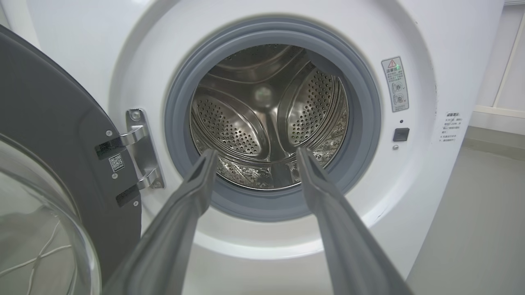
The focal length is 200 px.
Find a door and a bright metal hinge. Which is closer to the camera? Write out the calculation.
Door: pixel (49, 135), depth ≈ 20.0 cm
Bright metal hinge: pixel (139, 144), depth ≈ 32.1 cm
Comparison: 20.0 < 32.1
Closer: door
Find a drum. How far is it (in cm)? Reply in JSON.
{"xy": [242, 123], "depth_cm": 72.1}
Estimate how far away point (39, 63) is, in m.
0.187
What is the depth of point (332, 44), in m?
0.269
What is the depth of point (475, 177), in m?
0.935
